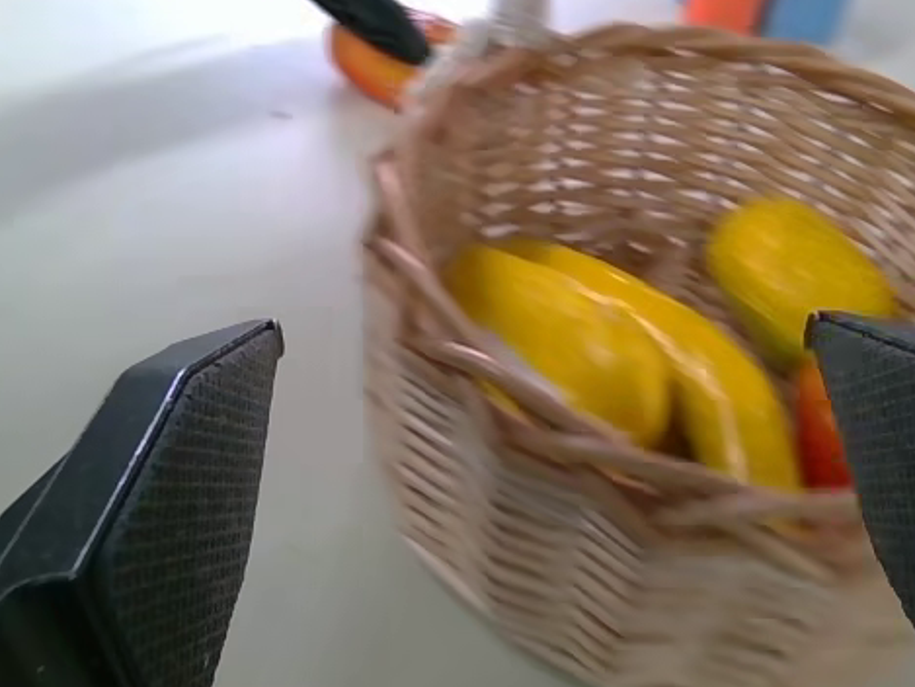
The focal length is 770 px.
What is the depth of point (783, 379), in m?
0.266
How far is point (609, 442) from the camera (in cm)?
13.8
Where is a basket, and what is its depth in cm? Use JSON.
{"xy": [646, 570], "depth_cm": 14.7}
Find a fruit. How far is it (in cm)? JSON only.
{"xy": [785, 266], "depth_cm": 26.8}
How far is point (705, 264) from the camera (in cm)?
30.0
